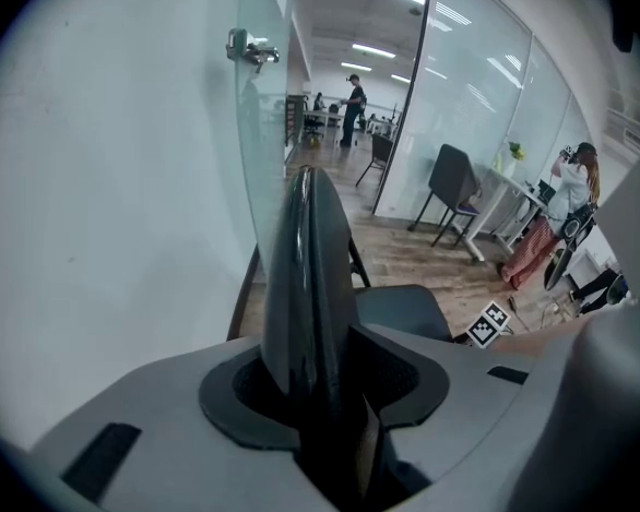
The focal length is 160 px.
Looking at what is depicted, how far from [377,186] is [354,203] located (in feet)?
2.335

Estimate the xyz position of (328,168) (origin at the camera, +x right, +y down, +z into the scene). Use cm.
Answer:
(12.8, -135.0, 235.4)

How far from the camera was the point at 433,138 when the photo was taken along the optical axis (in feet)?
3.288

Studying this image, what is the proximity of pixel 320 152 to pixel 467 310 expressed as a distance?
11.180 ft

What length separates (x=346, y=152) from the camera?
320.6 centimetres

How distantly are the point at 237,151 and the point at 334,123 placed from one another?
5.109 meters

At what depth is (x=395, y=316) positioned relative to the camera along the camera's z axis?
459mm

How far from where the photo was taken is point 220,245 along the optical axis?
0.560 m

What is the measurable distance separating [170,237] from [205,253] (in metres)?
0.167

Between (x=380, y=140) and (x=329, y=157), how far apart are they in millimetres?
1568

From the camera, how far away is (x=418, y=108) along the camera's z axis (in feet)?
2.782

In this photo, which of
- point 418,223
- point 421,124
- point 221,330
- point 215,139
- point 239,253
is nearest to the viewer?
point 215,139

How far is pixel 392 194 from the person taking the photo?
55.63 inches

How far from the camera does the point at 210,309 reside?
0.503 metres

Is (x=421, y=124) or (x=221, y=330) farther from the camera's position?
(x=421, y=124)

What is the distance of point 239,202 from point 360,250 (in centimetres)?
88.5

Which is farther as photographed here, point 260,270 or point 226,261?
point 260,270

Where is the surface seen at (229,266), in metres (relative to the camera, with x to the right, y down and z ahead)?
(-0.386, 0.050, 0.659)

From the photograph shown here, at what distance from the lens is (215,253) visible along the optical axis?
0.534 metres

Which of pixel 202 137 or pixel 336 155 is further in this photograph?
pixel 336 155

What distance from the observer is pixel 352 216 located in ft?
4.978

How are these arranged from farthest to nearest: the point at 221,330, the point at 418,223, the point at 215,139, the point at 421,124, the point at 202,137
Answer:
1. the point at 418,223
2. the point at 421,124
3. the point at 221,330
4. the point at 215,139
5. the point at 202,137

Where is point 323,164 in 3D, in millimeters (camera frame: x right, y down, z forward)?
(64, -1500, 2472)
